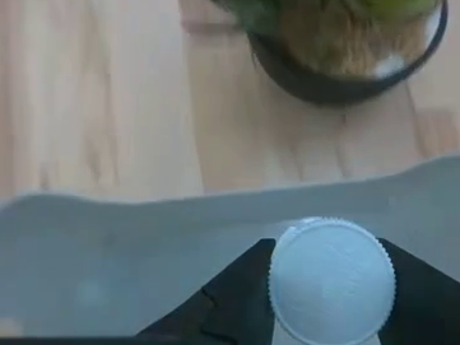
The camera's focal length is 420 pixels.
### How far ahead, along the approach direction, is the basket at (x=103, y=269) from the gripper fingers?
About 8.1 cm.

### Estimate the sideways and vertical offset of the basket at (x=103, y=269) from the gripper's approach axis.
You'd move 10.0 cm left and 5.6 cm down.

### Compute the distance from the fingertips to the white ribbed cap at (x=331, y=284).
2.8 cm, roughly.

